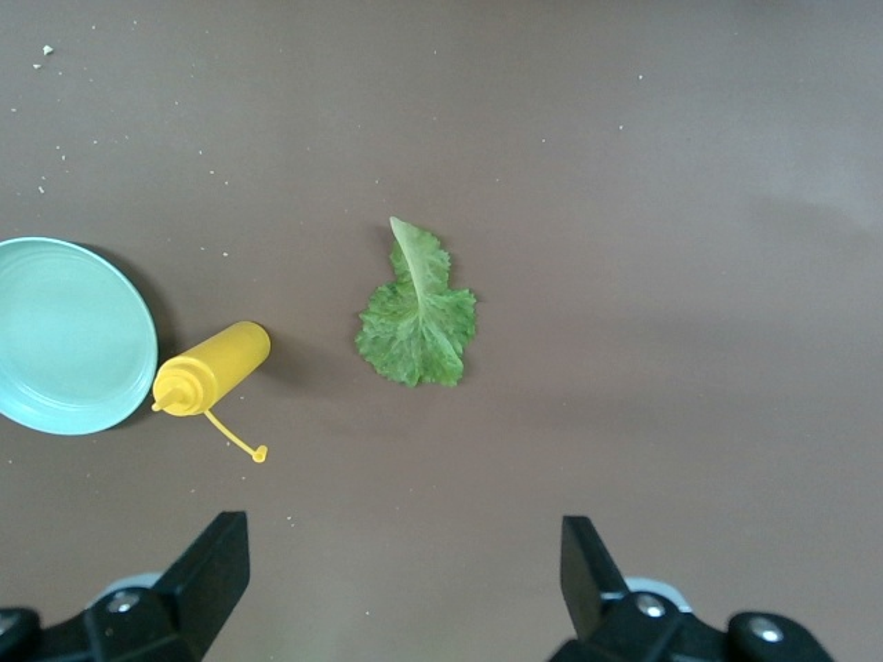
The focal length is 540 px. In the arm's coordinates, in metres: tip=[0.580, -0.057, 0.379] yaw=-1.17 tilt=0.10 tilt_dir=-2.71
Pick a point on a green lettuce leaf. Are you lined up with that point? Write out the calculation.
Green lettuce leaf: pixel (418, 323)
Where the gripper would land: (428, 314)
Gap right in the picture ≈ -0.009 m
Gap up in the picture ≈ -0.009 m
Picture right, in the arm's axes = (cos(yaw), sin(yaw)) = (cos(-1.17), sin(-1.17)) = (0.390, -0.921)
Picture up, in the arm's axes = (-sin(yaw), cos(yaw)) = (0.921, 0.390)
Move = gap right × picture right + gap up × picture up = -0.009 × (0.390, -0.921) + (-0.009) × (0.921, 0.390) = (-0.012, 0.005) m
New position = tip + move = (0.580, -0.057) + (-0.012, 0.005) = (0.568, -0.052) m
Length of the move = √((-0.012)² + 0.005²) = 0.013 m
Lined up (within 0.02 m)? 0.013 < 0.02, so yes
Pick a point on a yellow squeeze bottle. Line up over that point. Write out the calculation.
Yellow squeeze bottle: pixel (200, 375)
Where the gripper would land: (428, 314)
Gap right in the picture ≈ -0.171 m
Gap up in the picture ≈ -0.023 m
Picture right, in the arm's axes = (cos(yaw), sin(yaw)) = (cos(-1.17), sin(-1.17)) = (0.390, -0.921)
Picture up, in the arm's axes = (-sin(yaw), cos(yaw)) = (0.921, 0.390)
Move = gap right × picture right + gap up × picture up = -0.171 × (0.390, -0.921) + (-0.023) × (0.921, 0.390) = (-0.088, 0.149) m
New position = tip + move = (0.580, -0.057) + (-0.088, 0.149) = (0.492, 0.092) m
Length of the move = √((-0.088)² + 0.149²) = 0.173 m
Lined up before moving (within 0.02 m)? 0.173 ≥ 0.02, so no
